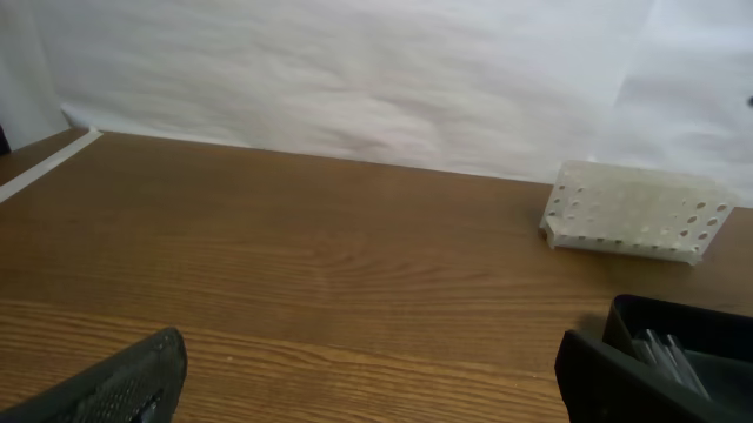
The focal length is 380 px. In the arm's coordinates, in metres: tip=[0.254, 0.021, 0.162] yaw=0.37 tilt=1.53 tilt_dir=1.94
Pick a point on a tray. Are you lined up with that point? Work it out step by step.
Tray: at (690, 335)
Where the gripper would land if it went straight down: below the image
Gap right in the image ≈ 0.289 m
Gap up in the image ≈ 0.192 m
Image right, in the arm's axes = (cos(yaw), sin(yaw)) = (cos(0.37), sin(0.37)) = (0.932, 0.362)
Image up, in the arm's axes = (-sin(yaw), cos(yaw)) = (-0.362, 0.932)
Move = gap right * image right + gap up * image up = 0.289 * (0.932, 0.362) + 0.192 * (-0.362, 0.932) = (0.200, 0.284) m
New position = tip + move = (0.254, 0.021) + (0.200, 0.284) = (0.454, 0.305) m
Distance to move = sqrt(0.200^2 + 0.284^2) = 0.347 m
Lined up (within 0.02 m)? 0.347 >= 0.02, so no
